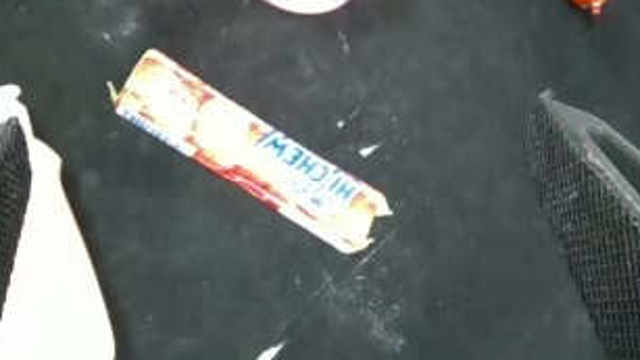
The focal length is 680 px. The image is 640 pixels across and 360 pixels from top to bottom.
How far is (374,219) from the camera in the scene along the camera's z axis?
330 mm

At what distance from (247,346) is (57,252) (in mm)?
91

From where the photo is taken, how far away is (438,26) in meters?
0.385

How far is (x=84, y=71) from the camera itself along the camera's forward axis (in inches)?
11.13

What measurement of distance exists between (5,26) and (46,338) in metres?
0.138

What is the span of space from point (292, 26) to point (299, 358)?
0.531 feet

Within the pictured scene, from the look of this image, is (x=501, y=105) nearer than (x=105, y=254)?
No

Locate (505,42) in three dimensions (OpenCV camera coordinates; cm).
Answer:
(10.5, -8.0, 40.5)

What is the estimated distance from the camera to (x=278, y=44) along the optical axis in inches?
13.11

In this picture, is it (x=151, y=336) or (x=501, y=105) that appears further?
(x=501, y=105)

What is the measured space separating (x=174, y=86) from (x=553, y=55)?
9.61 inches

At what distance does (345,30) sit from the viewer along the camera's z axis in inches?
13.96

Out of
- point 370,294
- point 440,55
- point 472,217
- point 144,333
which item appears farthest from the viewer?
point 440,55

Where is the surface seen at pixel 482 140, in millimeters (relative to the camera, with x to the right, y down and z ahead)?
(85, -22, 375)

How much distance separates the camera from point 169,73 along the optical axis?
0.926 ft

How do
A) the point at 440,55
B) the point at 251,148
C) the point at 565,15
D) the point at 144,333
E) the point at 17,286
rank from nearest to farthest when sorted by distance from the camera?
1. the point at 17,286
2. the point at 144,333
3. the point at 251,148
4. the point at 440,55
5. the point at 565,15

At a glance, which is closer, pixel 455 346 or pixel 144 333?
pixel 144 333

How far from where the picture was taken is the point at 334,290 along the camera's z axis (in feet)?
1.013

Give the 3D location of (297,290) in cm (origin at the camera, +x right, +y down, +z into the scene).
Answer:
(-1.1, 4.8, 30.0)

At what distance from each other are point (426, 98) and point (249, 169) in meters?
0.121

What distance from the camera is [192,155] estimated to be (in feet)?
0.951

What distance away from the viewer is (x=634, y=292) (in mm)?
99
